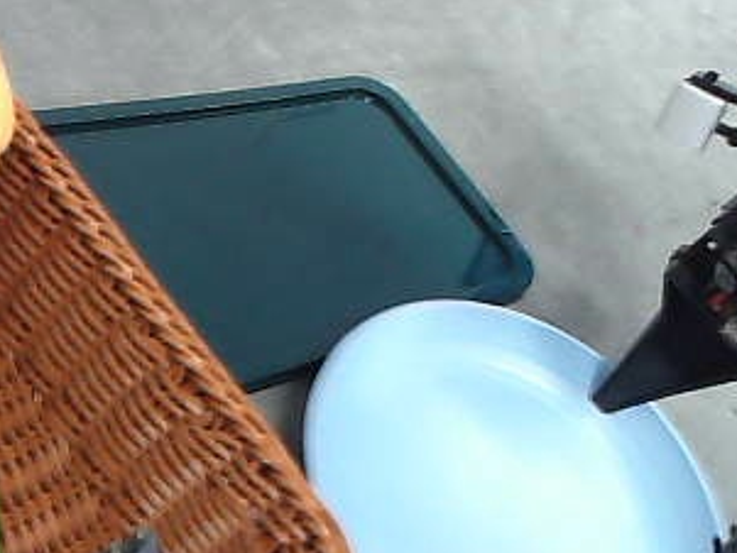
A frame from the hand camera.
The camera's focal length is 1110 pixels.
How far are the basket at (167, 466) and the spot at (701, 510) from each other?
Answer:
10.2 inches
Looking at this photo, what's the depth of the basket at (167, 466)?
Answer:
15.1 inches
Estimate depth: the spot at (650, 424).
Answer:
20.8 inches
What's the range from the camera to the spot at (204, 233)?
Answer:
20.0 inches
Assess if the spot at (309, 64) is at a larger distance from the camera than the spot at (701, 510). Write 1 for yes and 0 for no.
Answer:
1
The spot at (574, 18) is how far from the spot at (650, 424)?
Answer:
14.7 inches
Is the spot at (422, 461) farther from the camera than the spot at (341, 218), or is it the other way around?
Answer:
the spot at (341, 218)
